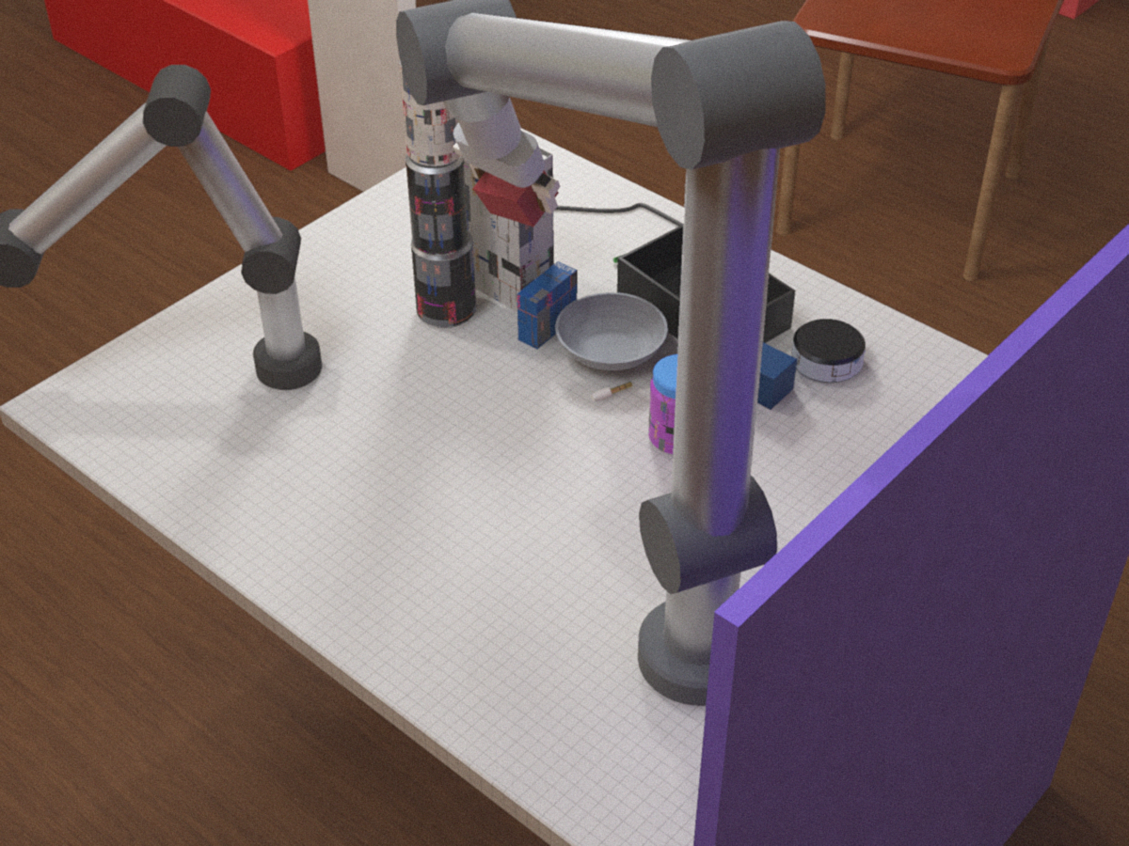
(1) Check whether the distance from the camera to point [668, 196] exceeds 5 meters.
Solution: no
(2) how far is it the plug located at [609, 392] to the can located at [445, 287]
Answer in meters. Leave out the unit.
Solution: 0.24
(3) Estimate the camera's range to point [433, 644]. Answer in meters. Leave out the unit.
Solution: 1.62
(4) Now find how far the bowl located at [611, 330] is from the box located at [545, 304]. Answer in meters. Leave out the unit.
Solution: 0.10
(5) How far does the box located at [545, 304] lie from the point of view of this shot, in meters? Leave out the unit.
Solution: 1.93
